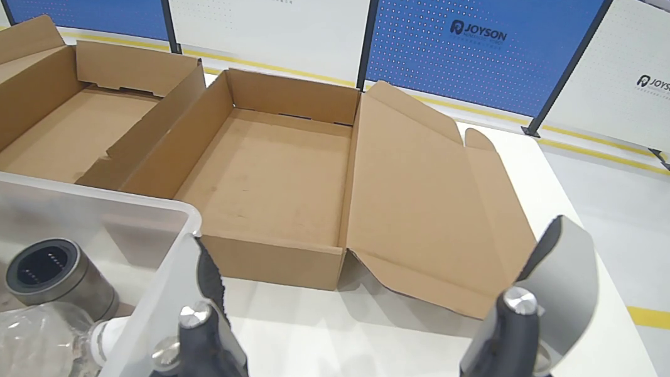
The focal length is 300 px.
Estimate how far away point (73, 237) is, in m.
0.256
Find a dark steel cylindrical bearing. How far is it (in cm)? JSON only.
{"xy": [49, 271], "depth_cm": 21.6}
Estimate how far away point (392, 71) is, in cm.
228.9
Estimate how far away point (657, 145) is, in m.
2.374
